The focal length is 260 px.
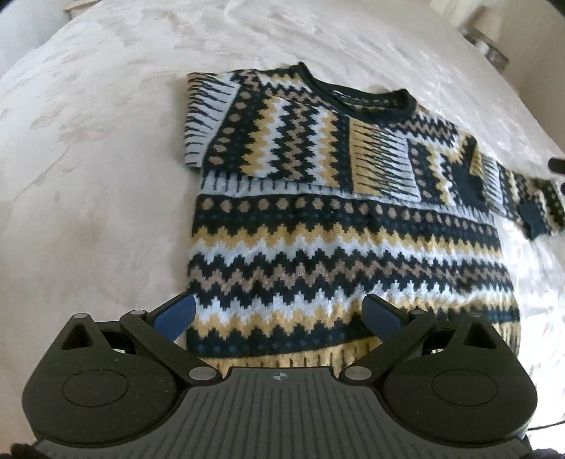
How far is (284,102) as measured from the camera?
0.941ft

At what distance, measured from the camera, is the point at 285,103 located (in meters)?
0.286

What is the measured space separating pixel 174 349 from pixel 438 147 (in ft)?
1.326

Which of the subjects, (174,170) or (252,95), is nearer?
(174,170)

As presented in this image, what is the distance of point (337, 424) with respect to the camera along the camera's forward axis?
43 millimetres

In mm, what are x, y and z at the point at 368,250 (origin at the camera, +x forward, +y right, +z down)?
(228, 82, 14)

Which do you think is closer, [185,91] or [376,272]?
[376,272]

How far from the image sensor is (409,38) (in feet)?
1.854

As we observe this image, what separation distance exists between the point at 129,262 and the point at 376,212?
23.2 centimetres

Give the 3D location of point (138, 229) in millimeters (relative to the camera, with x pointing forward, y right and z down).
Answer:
(205, -120, -5)

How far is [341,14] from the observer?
533mm

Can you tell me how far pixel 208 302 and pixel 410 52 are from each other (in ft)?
2.393

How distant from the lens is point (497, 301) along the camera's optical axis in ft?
0.743

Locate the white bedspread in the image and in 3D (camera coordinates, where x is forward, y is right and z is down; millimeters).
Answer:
[92,197], at (205, -176, -36)

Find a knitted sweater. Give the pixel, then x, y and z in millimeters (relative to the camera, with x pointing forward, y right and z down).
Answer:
(346,226), at (236, 63, -8)

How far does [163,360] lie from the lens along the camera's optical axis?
6.4 centimetres

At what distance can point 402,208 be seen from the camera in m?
0.262

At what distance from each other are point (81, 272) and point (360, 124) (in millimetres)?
340

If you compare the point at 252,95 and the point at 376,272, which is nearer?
the point at 376,272
